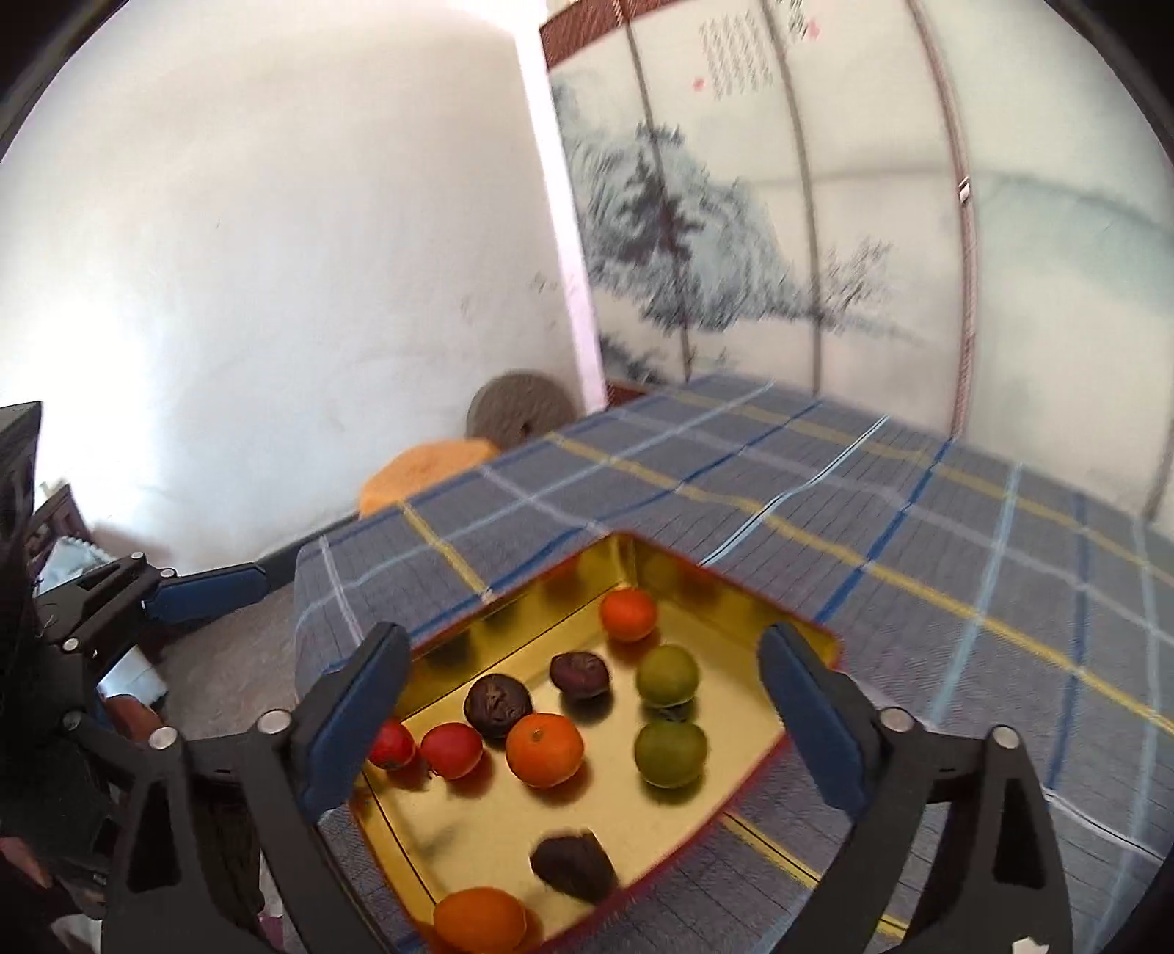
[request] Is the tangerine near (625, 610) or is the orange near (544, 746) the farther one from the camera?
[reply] the tangerine
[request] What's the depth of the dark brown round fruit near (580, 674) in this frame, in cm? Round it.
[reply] 24cm
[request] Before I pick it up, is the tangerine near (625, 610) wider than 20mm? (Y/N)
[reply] Y
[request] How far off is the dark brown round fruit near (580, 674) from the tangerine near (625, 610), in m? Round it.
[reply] 0.05m
